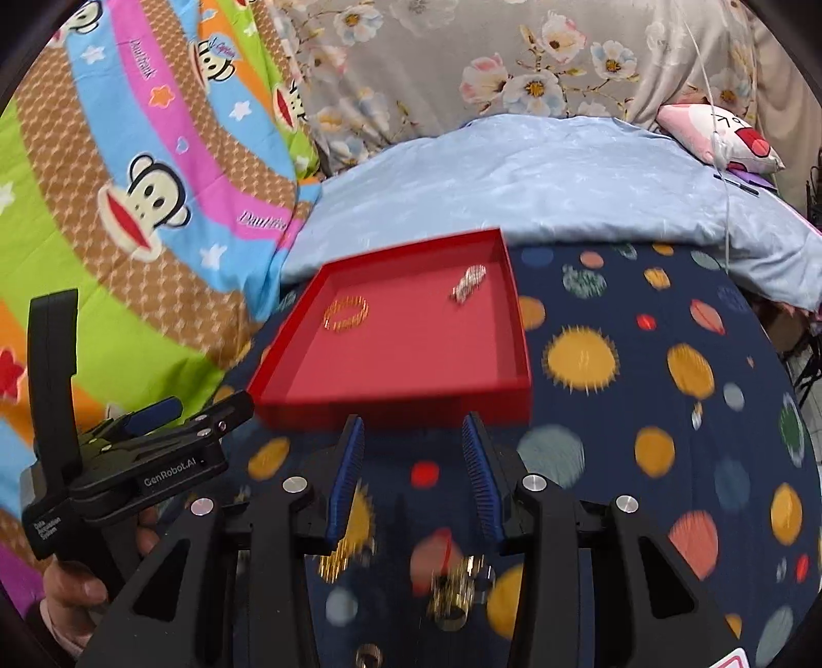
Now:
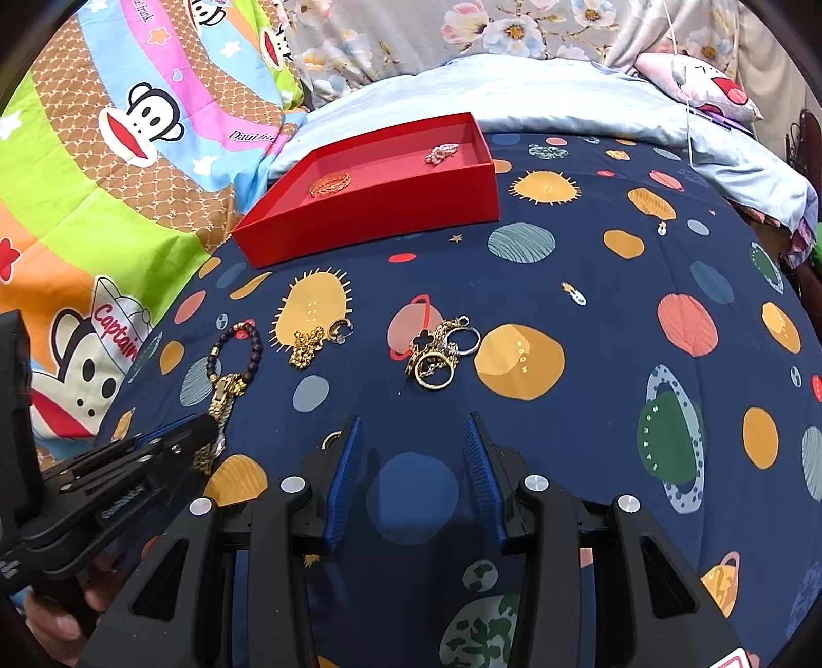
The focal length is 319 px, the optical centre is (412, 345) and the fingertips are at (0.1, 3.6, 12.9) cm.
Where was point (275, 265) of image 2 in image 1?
[292, 433]
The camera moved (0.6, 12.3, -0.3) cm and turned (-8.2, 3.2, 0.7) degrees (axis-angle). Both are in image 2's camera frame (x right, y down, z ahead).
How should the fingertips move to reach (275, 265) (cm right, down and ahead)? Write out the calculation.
Same point in image 1: (292, 433)
Lens distortion: too large to triangulate
Depth by eye ≈ 28.3 cm
Right of the camera ≈ -13.3 cm
Down from the camera ≈ -7.8 cm
Offset = (right, down, depth) - fingertips = (-13.3, -7.8, 28.3) - (0.1, 3.6, 12.9) = (-13.4, -11.4, 15.4) cm
Is that point where the fingertips would close? no
